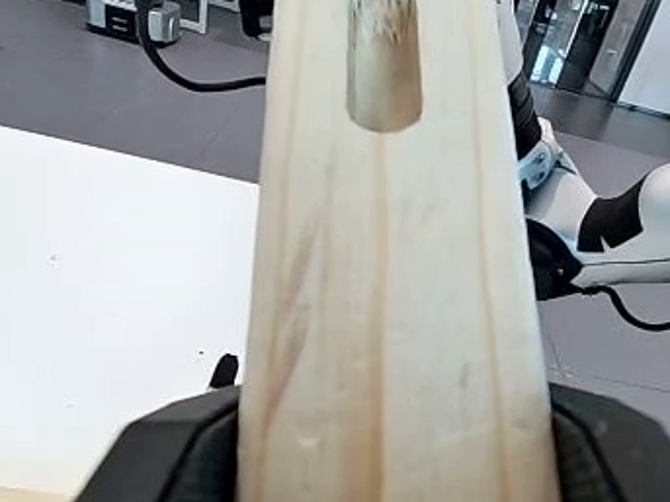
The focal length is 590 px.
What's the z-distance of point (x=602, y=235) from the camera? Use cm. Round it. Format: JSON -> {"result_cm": 36}
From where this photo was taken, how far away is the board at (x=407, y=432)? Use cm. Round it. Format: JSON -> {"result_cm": 7}
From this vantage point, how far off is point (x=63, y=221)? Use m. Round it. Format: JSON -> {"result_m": 0.64}
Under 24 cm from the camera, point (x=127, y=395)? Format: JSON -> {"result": false}
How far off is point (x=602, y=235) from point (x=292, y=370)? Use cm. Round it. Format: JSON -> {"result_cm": 33}
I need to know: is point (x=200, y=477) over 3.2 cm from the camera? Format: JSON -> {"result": true}
